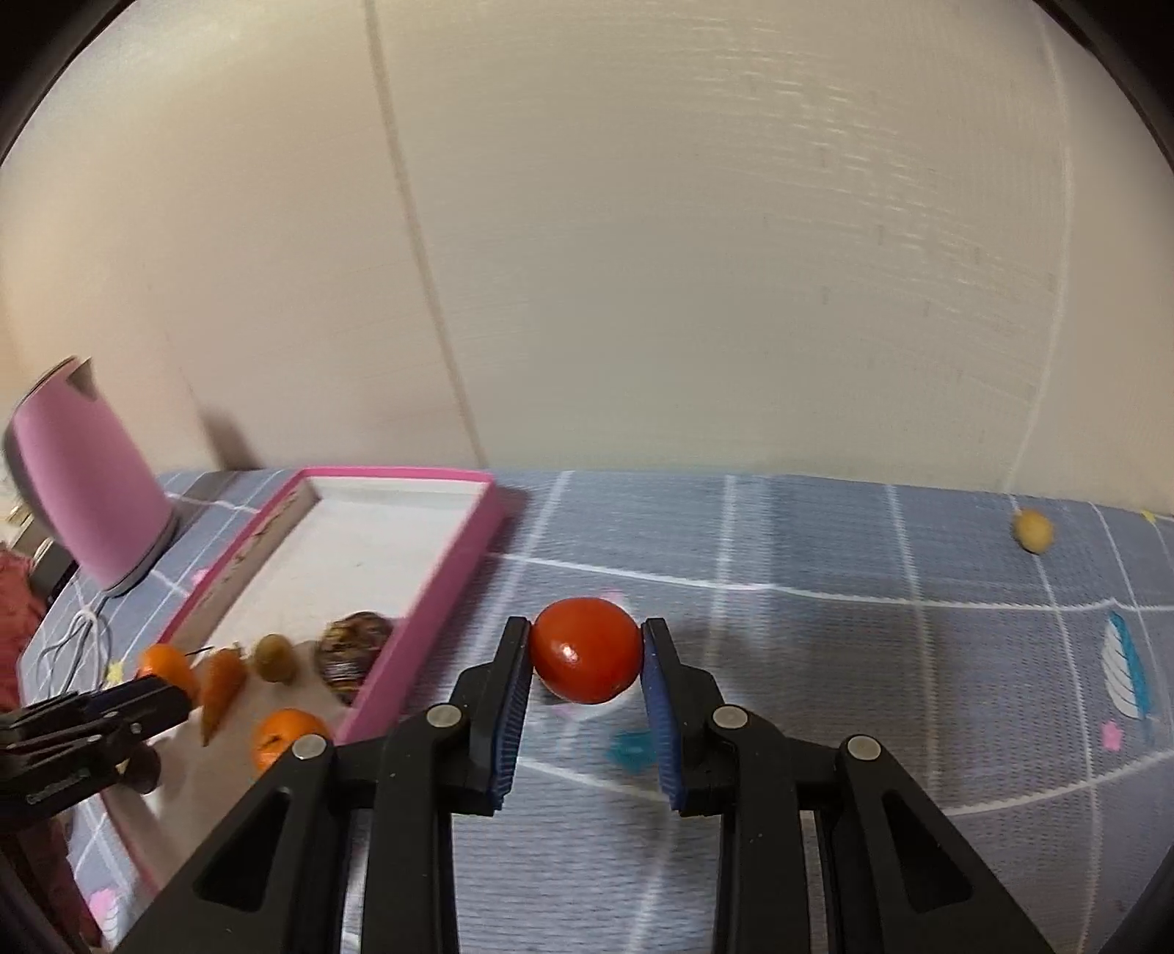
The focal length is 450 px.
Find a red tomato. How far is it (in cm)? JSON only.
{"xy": [585, 643], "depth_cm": 10.6}
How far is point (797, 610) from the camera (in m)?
0.183
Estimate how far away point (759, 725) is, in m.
0.074
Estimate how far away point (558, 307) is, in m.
0.237
